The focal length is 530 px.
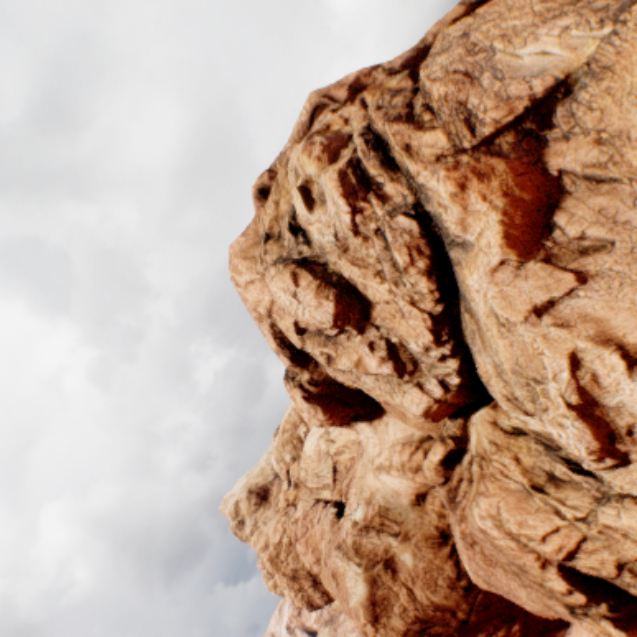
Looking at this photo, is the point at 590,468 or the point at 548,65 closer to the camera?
the point at 590,468

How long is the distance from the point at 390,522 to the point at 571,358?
625 inches

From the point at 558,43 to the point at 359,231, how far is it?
332 inches

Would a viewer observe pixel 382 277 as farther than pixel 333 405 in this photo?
No

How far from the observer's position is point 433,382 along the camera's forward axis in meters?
19.8

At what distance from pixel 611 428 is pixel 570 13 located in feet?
44.3

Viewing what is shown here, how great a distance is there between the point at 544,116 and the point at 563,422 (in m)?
10.0

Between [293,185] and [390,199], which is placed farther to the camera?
[293,185]

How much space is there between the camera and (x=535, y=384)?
1511cm

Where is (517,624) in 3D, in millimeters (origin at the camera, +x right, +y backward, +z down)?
(11345, -28872, 17404)

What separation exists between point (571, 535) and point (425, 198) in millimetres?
11782

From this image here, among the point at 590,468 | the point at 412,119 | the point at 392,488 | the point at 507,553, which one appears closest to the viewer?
the point at 590,468

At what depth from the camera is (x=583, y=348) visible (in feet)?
47.5

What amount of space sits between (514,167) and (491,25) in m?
6.97

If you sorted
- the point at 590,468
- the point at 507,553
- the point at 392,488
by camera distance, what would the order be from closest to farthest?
the point at 590,468
the point at 507,553
the point at 392,488

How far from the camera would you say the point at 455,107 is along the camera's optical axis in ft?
62.6

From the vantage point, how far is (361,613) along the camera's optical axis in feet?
91.2

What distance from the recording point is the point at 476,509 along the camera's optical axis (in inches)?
726

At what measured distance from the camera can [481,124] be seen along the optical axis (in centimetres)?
1829

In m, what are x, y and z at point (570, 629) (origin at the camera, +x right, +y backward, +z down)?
(14.46, -29.35, 17.87)

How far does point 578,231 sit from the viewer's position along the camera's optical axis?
16.5 metres

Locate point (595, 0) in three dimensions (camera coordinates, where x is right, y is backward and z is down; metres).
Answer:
(8.74, -18.76, -9.90)

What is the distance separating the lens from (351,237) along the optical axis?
64.0 ft
